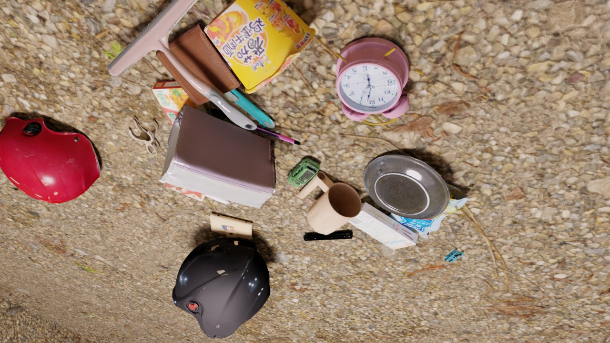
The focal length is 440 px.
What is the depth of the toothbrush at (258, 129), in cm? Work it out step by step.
Edge pixels: (209, 110), (298, 144)
Physical span across the view ≈ 18.8 cm
Span in pixels = √((298 - 209)² + (144 - 110)²) = 95 px
Depth = focal length × physical span / span in pixels = 440 × 18.8 / 95 = 87.1 cm
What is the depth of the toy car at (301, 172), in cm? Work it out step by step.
Edge pixels: (291, 184), (314, 160)
Physical span across the view ≈ 7.2 cm
Span in pixels = √((314 - 291)² + (184 - 160)²) = 33 px
Depth = focal length × physical span / span in pixels = 440 × 7.2 / 33 = 96.0 cm
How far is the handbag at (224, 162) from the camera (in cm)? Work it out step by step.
Edge pixels: (167, 141), (275, 172)
Physical span across the view ≈ 21.4 cm
Span in pixels = √((275 - 167)² + (172 - 141)²) = 112 px
Depth = focal length × physical span / span in pixels = 440 × 21.4 / 112 = 84.1 cm
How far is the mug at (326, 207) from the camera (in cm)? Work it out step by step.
Edge pixels: (314, 176), (347, 222)
Physical span across the view ≈ 12.5 cm
Span in pixels = √((347 - 314)² + (222 - 176)²) = 57 px
Depth = focal length × physical span / span in pixels = 440 × 12.5 / 57 = 96.5 cm
